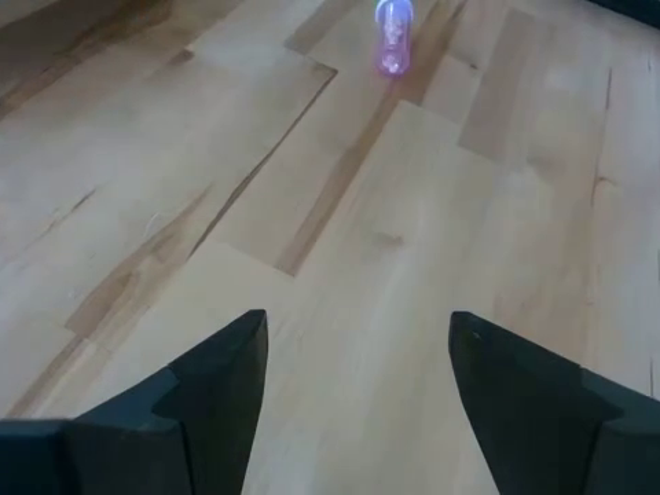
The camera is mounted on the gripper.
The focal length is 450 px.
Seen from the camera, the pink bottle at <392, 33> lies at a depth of 31.0 cm.
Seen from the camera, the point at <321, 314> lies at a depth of 19.0 cm.
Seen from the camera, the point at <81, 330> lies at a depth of 16.5 cm.
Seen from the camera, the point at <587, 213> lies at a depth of 26.3 cm.
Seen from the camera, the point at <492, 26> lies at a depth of 37.0 cm.
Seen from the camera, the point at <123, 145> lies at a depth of 21.9 cm.
